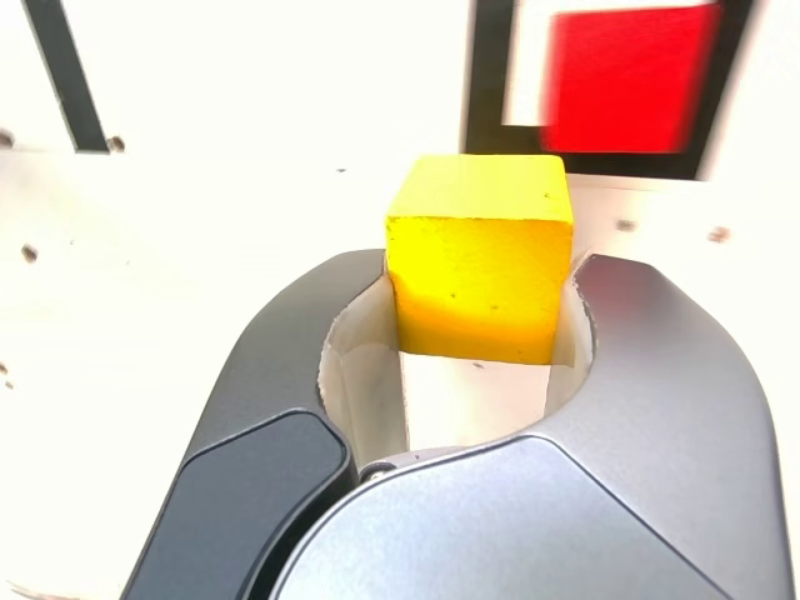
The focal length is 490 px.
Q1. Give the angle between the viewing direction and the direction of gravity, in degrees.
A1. 33

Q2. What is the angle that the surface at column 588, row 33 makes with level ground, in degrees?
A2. 4

